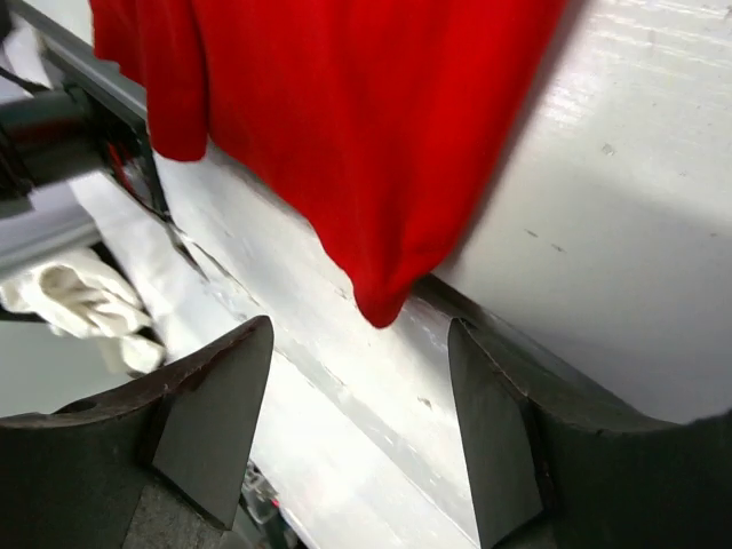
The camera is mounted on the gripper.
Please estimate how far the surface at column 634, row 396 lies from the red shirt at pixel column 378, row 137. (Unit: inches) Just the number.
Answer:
3.8
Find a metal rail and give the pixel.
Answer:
column 343, row 378
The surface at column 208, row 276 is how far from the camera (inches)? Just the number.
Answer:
13.5
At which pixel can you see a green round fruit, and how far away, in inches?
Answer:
no green round fruit visible
